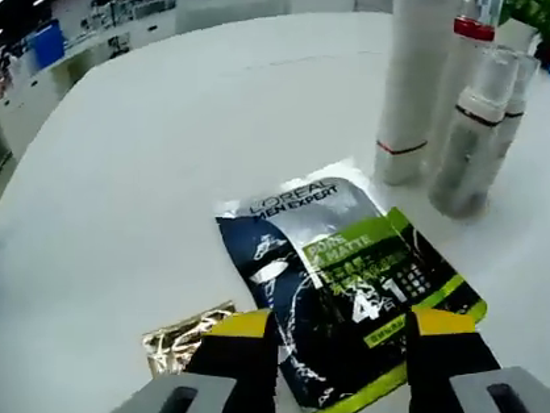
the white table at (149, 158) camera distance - 27 cm
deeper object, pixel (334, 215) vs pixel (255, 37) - pixel (255, 37)
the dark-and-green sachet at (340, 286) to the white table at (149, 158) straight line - 23 cm
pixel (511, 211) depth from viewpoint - 17 cm
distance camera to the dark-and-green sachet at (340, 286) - 15 cm
